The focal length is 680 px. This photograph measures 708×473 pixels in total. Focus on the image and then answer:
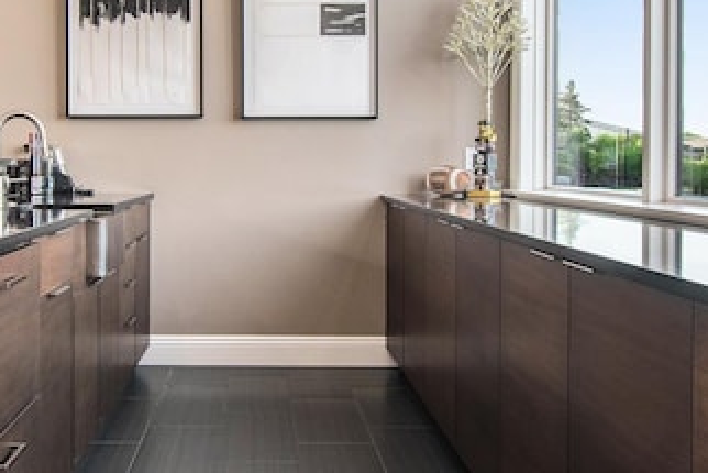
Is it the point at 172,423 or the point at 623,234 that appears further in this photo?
the point at 172,423

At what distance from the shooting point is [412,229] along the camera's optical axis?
9.03 ft

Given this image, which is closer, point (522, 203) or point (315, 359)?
point (522, 203)

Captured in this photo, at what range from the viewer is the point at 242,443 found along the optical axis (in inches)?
96.0

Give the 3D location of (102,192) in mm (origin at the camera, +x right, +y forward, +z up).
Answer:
(-1181, 3029, 204)

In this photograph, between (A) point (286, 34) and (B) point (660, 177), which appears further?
(A) point (286, 34)

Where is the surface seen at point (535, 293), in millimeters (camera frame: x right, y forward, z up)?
(382, 1553, -117)

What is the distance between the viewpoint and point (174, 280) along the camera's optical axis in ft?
10.7

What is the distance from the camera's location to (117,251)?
2405mm

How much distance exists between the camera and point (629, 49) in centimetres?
259

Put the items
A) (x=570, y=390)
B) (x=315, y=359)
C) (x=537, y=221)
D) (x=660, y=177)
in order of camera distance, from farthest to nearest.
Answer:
1. (x=315, y=359)
2. (x=660, y=177)
3. (x=537, y=221)
4. (x=570, y=390)

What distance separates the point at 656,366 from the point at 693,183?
1376 mm

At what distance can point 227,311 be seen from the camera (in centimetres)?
331

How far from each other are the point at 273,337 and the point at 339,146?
3.25ft

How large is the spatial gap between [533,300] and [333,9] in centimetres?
209

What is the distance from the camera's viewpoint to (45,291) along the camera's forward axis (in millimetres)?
1594

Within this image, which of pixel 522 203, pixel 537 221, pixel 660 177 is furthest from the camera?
pixel 522 203

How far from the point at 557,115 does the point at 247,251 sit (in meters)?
1.61

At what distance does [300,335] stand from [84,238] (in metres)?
1.57

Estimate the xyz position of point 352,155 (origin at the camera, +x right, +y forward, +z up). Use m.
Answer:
(-0.02, 3.32, 0.40)

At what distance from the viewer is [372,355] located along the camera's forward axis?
135 inches

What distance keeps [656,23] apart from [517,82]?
0.99 m

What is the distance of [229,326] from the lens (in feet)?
10.9
